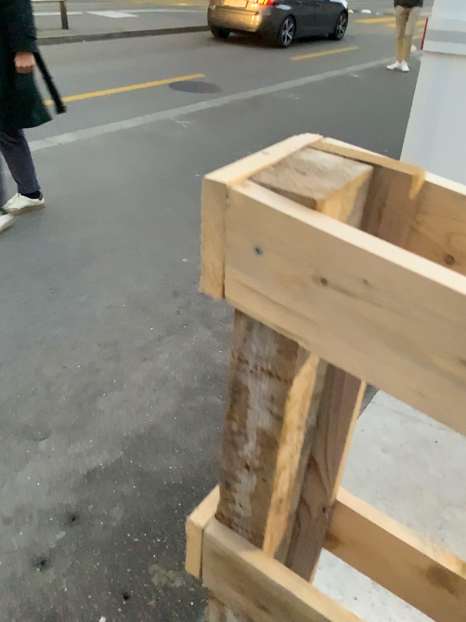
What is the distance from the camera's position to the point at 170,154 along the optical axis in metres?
4.44

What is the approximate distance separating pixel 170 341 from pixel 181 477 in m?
0.72

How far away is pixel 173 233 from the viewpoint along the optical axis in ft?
10.4

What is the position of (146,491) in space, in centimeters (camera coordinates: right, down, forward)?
(-25, 51, 159)

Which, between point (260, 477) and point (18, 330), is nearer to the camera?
point (260, 477)

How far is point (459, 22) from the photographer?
2.70m

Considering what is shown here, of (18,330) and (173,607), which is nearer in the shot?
(173,607)

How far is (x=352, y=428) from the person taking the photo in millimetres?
1276

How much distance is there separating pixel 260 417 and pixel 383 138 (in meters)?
3.13

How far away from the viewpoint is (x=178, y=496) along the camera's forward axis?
5.17ft

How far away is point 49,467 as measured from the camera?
165 cm

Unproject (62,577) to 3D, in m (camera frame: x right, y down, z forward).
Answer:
(-0.41, 0.64, 1.34)

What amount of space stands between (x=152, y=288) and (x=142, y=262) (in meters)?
0.29

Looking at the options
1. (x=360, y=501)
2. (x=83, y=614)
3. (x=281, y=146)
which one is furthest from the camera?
(x=83, y=614)

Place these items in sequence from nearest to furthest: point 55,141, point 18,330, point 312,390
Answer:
point 312,390 → point 18,330 → point 55,141

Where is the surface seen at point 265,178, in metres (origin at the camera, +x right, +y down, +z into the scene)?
(0.03, -0.13, 0.54)

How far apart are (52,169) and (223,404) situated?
9.47 ft

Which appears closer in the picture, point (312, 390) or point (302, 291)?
point (302, 291)

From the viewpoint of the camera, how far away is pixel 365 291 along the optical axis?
48cm

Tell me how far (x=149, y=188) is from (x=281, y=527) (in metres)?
3.29

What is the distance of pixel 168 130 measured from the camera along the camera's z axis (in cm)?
499

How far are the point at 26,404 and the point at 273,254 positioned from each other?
62.9 inches

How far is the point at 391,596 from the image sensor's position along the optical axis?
1361 millimetres
